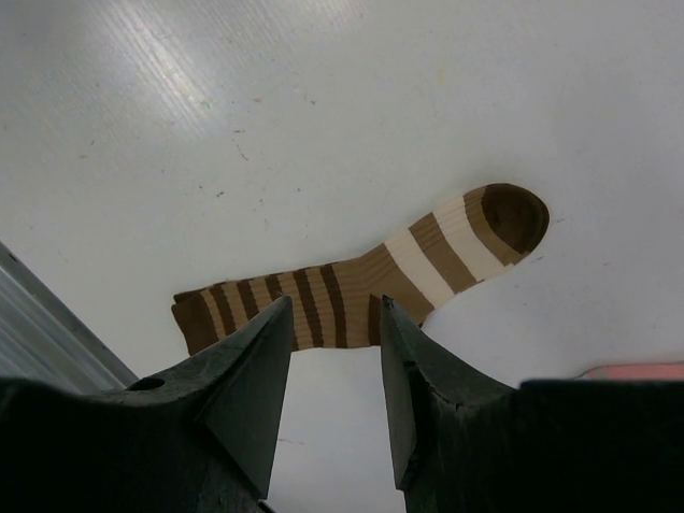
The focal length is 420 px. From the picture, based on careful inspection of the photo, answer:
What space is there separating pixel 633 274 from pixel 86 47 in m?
0.471

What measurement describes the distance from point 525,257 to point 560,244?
0.034 metres

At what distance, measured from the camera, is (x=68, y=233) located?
35.5 centimetres

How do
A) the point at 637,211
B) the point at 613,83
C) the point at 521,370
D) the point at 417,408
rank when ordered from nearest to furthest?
the point at 417,408, the point at 613,83, the point at 637,211, the point at 521,370

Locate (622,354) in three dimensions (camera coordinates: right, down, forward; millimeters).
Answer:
(263, 92, 389)

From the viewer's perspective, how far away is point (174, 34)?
29.9 cm

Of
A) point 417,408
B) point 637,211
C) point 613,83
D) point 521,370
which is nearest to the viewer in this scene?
point 417,408

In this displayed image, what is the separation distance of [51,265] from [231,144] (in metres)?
0.194

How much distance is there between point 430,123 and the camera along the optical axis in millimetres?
318

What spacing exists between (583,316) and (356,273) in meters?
0.211

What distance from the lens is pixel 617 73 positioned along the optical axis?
0.994ft

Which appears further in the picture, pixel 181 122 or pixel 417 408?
pixel 181 122

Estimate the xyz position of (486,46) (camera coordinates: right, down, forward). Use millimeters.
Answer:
(104, -150, 298)

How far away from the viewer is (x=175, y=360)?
1.312ft

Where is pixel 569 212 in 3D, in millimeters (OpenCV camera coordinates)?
(186, -36, 341)

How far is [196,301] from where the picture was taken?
1.201 ft

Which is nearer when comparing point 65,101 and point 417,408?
point 417,408

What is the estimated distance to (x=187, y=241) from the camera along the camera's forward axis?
0.356 meters

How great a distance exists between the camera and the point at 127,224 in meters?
0.351

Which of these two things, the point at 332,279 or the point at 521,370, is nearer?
the point at 332,279

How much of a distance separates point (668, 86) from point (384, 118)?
0.212m

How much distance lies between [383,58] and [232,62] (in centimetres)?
10.9

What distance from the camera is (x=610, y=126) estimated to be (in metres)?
0.316
